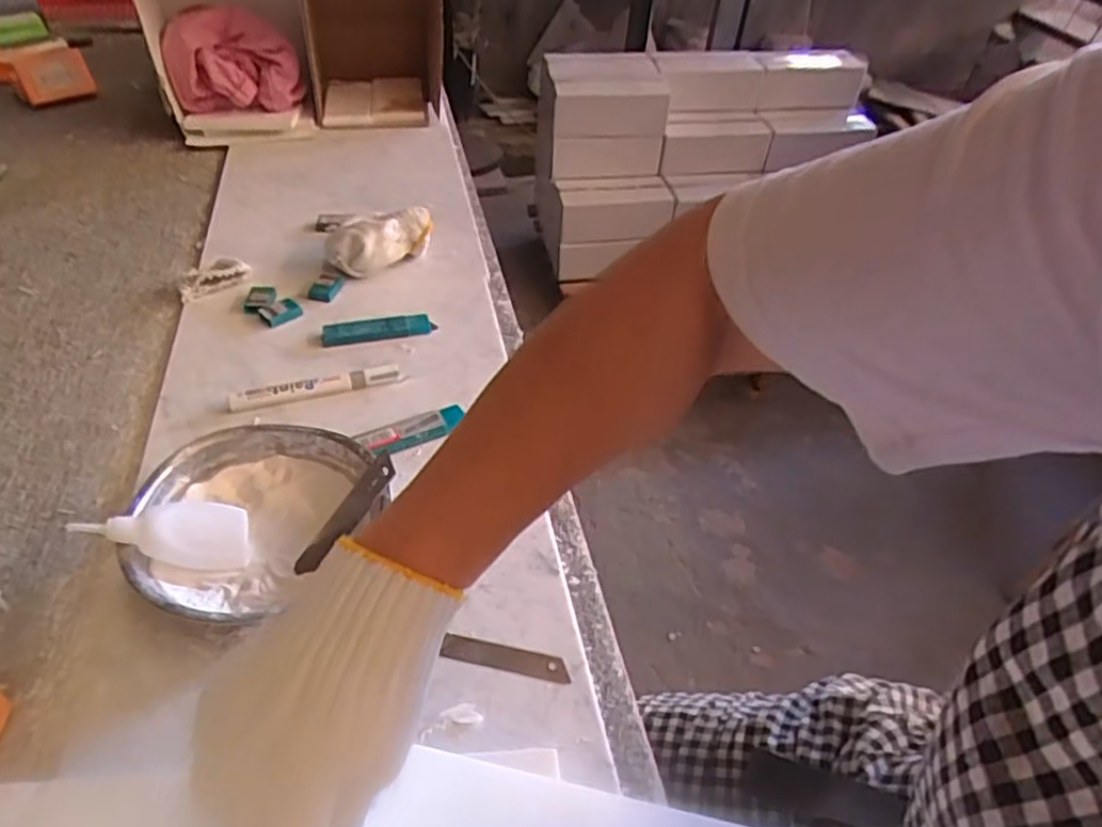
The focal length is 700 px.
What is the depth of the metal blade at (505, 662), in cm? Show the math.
Edges: (442, 644), (568, 672)
Real size ≈ 8.1 cm
Apparent size = √((568 - 442)² + (672 - 644)²) = 129 px
Distance = focal length · real size / apparent size = 700 · 8.1 / 129 = 44.0 cm
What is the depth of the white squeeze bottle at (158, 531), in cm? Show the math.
Edges: (65, 528), (250, 541)
Real size ≈ 11.4 cm
Apparent size = √((250 - 65)² + (541 - 528)²) = 185 px
Distance = focal length · real size / apparent size = 700 · 11.4 / 185 = 43.1 cm
